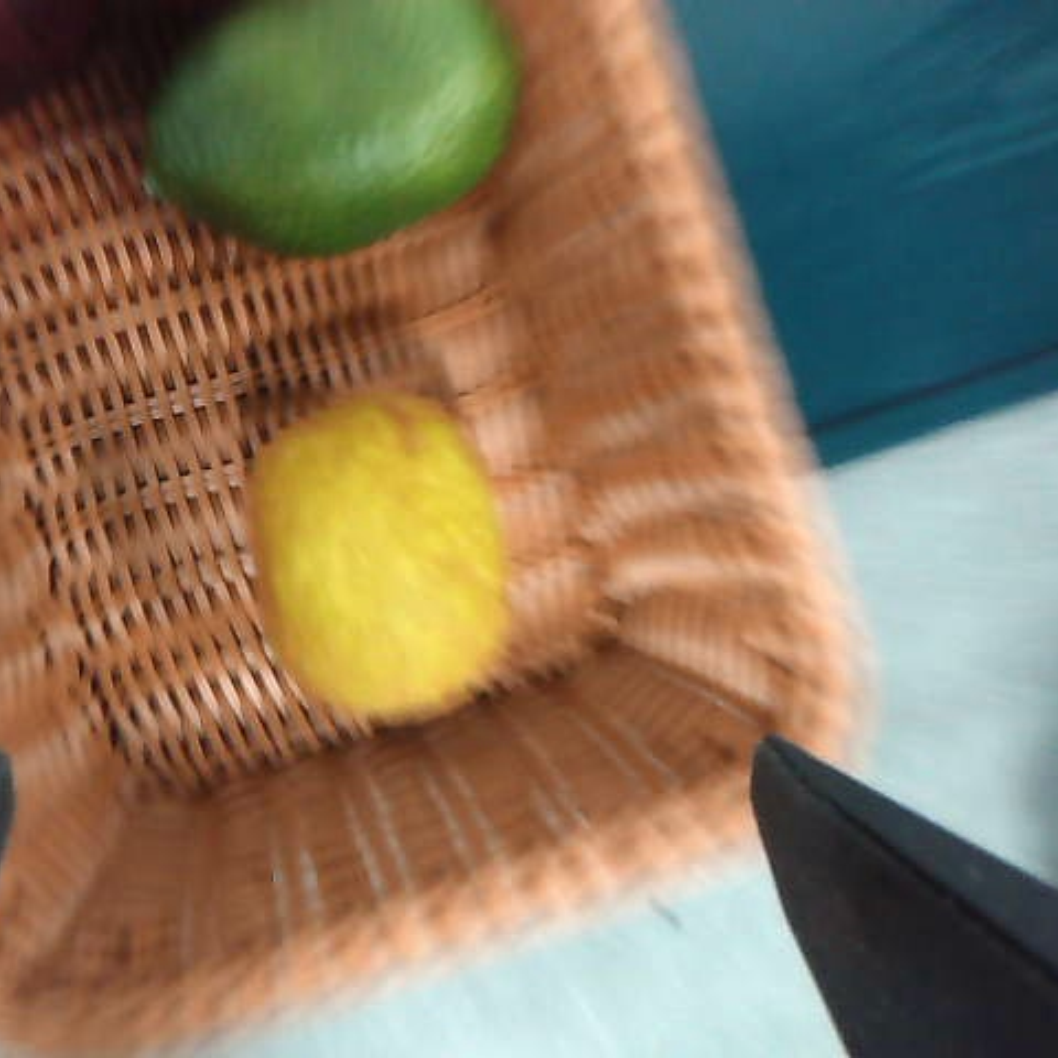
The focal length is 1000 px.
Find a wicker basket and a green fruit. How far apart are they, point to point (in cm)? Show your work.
Wicker basket: at (14, 380), depth: about 24.6 cm
Green fruit: at (318, 122), depth: about 20.4 cm
Offset across the image: about 9.0 cm
Depth offset = 24.6 - 20.4 = 4.2 cm
Distance = sqrt(offset across the image^2 + depth offset^2) = sqrt(9.0^2 + 4.2^2) = 9.9 cm
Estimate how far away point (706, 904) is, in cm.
26.2
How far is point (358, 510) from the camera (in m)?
0.20
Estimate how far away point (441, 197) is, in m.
0.22
